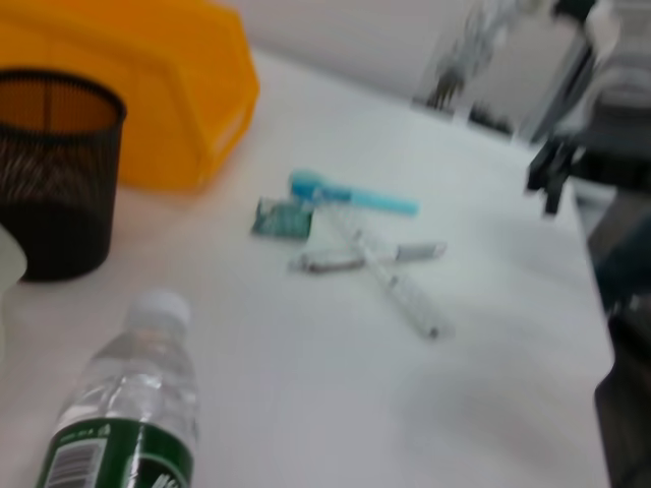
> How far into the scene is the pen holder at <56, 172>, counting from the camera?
32.8cm
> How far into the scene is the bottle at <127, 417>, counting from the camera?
24.6cm
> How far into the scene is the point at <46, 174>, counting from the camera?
32.7cm
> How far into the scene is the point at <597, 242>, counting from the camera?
231.6cm
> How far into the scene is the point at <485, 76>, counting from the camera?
226.9cm
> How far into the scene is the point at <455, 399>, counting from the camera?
39.2cm
